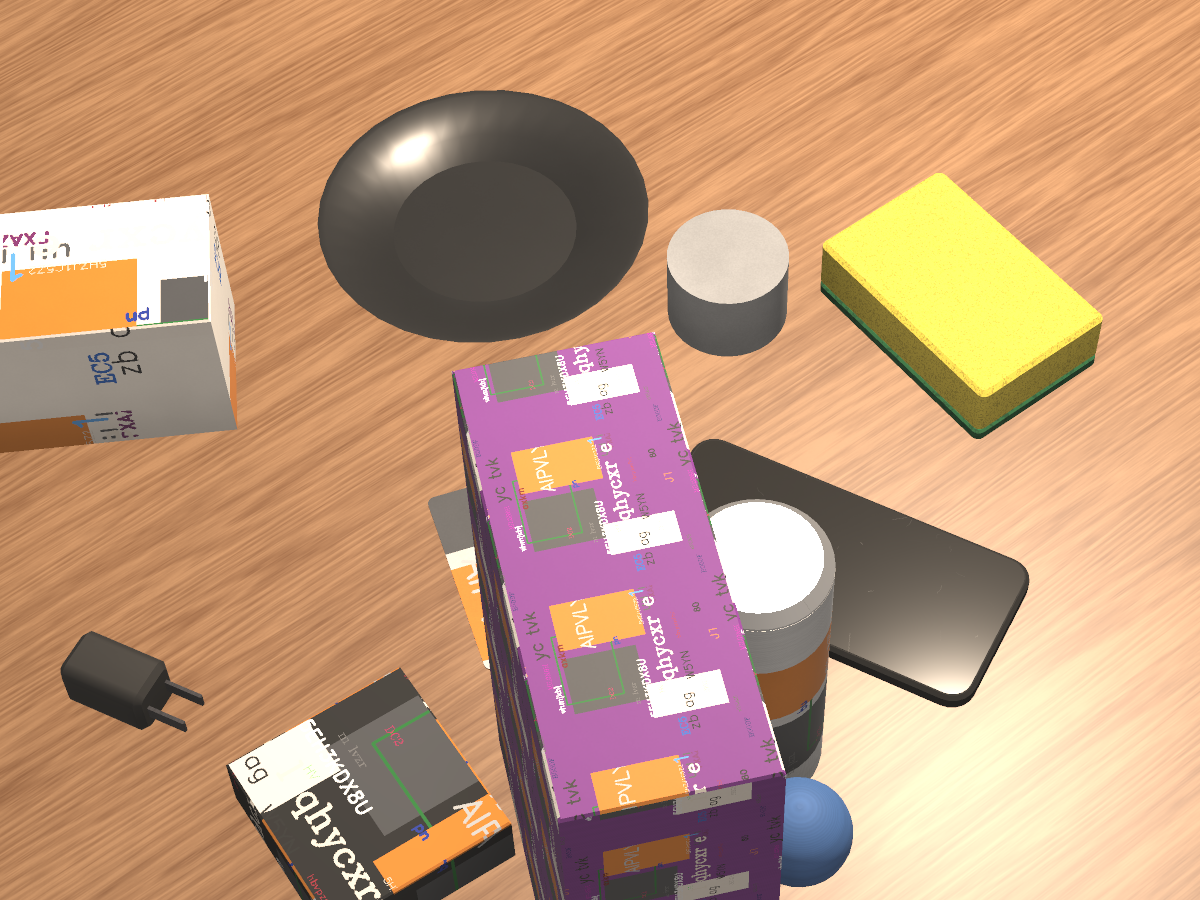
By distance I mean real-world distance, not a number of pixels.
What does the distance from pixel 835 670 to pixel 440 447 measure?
0.192 m

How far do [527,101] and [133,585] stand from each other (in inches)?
11.38

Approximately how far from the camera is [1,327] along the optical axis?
40.69 inches

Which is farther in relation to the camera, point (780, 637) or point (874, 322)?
point (874, 322)

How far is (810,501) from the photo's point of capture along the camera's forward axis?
105.3cm

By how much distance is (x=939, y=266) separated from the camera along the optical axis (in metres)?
1.090

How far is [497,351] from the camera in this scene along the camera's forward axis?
1112mm

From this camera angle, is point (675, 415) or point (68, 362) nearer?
point (675, 415)

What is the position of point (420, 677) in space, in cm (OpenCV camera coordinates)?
(-7.0, 8.9, 102.1)

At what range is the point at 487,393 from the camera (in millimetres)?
804

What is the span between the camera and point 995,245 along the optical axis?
109.6 cm

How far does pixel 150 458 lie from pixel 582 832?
416mm

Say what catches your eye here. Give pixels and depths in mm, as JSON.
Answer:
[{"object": "ball", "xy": [813, 833], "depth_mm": 935}, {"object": "sponge", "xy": [959, 304], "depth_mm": 1078}]

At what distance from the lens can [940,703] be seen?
3.291ft

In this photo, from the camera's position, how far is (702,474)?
3.485 ft

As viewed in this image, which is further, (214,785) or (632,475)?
(214,785)

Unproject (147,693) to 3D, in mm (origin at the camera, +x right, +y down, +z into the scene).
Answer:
(-172, 93, 995)

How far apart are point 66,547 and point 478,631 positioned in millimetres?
174
